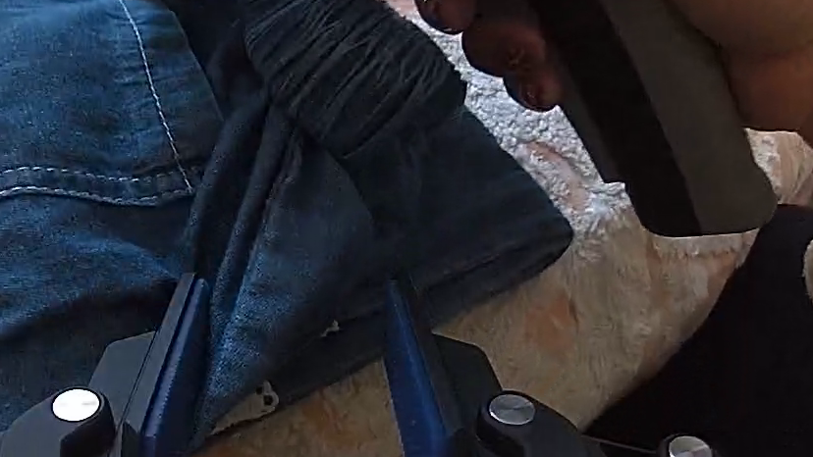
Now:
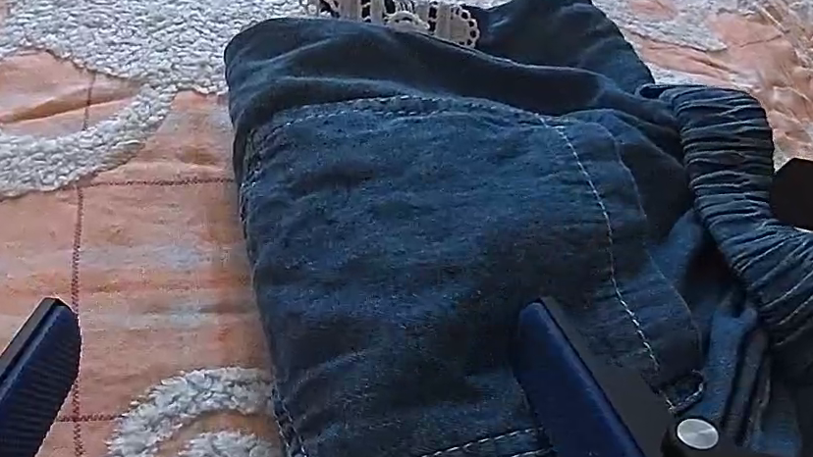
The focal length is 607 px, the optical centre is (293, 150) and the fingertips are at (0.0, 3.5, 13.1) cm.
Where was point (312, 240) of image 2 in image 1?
out of view
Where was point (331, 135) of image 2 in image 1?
out of view
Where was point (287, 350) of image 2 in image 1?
out of view
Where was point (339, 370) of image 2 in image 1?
out of view
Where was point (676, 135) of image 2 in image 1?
out of view
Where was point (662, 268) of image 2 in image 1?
[194, 62]
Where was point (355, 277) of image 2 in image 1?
out of view
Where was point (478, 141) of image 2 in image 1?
out of view
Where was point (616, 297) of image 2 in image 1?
[145, 84]
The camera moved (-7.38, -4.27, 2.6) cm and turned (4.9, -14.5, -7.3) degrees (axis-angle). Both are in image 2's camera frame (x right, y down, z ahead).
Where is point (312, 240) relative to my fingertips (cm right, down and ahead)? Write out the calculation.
Same point in image 1: out of view, so can't triangulate
Estimated depth ≈ 13.4 cm
Right of the camera = (x − centre x) × depth ÷ focal length = (312 − 293) × 13.4 ÷ 607 = 0.4 cm
Down from the camera = (y − centre y) × depth ÷ focal length = (240 − 150) × 13.4 ÷ 607 = 2.0 cm
Offset = (right, down, depth) − fingertips = (0.4, 2.0, 13.4) − (0.0, 3.5, 13.1) = (0.4, -1.5, 0.3) cm
Between the fingers? maybe
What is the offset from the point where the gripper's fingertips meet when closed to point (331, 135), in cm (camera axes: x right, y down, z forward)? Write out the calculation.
Same point in image 1: out of view, so can't triangulate
Estimated depth ≈ 15.0 cm
Right of the camera = (x − centre x) × depth ÷ focal length = (331 − 293) × 15.0 ÷ 607 = 0.9 cm
Down from the camera = (y − centre y) × depth ÷ focal length = (135 − 150) × 15.0 ÷ 607 = -0.4 cm
Offset = (right, down, depth) − fingertips = (0.9, -0.4, 15.0) − (0.0, 3.5, 13.1) = (0.9, -3.9, 1.9) cm
Between the fingers? no
